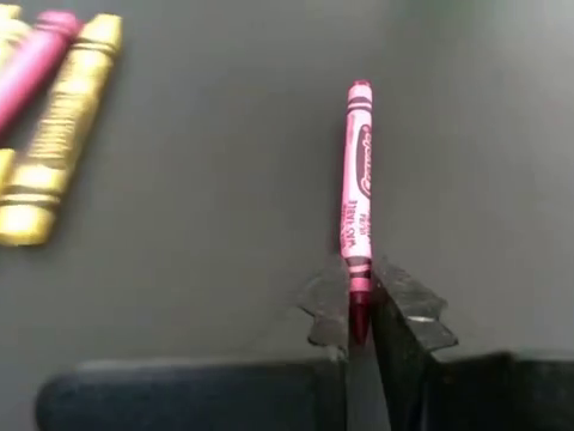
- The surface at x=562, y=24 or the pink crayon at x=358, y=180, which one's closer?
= pink crayon at x=358, y=180
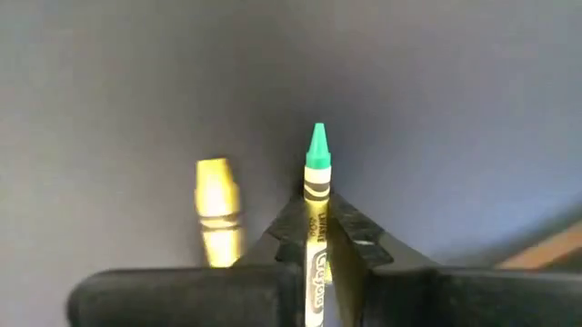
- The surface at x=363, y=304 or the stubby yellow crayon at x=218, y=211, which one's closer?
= surface at x=363, y=304
